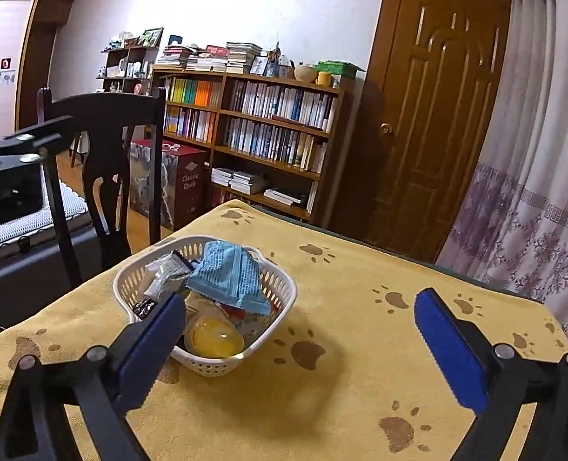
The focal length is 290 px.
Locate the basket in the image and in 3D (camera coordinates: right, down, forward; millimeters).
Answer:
[205, 364], at (-63, 107, 204)

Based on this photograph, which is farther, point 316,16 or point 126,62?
point 126,62

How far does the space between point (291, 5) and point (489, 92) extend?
1423mm

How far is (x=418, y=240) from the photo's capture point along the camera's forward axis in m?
1.709

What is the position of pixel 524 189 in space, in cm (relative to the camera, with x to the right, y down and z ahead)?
(93.5, -14.0, 81.5)

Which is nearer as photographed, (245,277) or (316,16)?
(245,277)

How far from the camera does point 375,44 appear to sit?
1412mm

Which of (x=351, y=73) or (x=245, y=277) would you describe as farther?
(x=351, y=73)

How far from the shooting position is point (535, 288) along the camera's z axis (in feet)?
2.325

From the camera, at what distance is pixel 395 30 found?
4.361ft

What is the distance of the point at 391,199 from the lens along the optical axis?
1710mm

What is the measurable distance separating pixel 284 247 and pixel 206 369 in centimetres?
30.4

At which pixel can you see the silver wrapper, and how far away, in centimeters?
(165, 273), 23.6 centimeters

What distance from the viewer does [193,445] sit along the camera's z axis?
0.189 metres

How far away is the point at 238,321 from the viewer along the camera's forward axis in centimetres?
26.2

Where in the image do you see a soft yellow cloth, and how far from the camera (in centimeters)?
(349, 392), 27.1 centimeters

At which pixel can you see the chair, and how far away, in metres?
(112,146), 0.655 metres

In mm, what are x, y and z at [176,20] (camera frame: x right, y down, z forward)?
(-1020, -1882, 1954)

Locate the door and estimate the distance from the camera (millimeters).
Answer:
(433, 108), 1415 millimeters

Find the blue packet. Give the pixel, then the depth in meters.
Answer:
[228,278], 0.271 meters

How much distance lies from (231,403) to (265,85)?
70.14 inches

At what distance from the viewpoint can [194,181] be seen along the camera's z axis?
188.8 centimetres

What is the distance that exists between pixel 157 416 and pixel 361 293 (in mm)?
339
